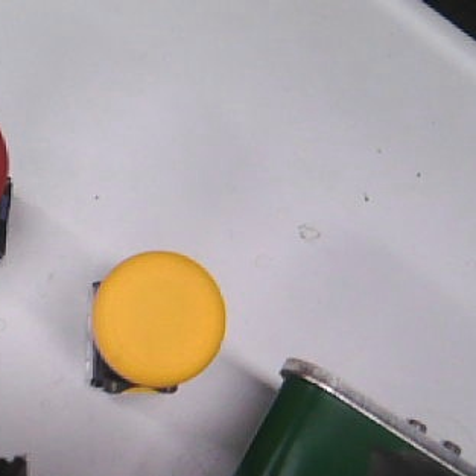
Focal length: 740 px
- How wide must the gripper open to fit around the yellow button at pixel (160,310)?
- 3.7 cm
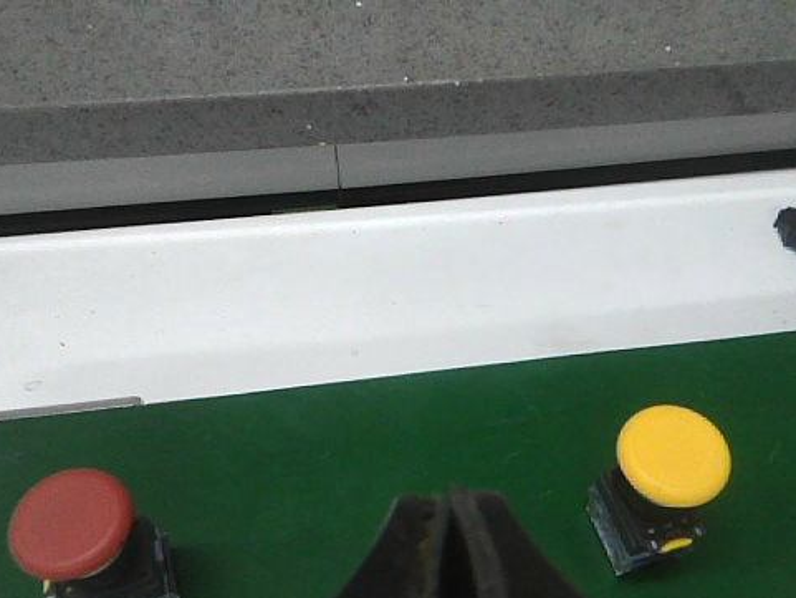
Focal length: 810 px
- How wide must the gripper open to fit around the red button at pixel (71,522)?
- 3.8 cm
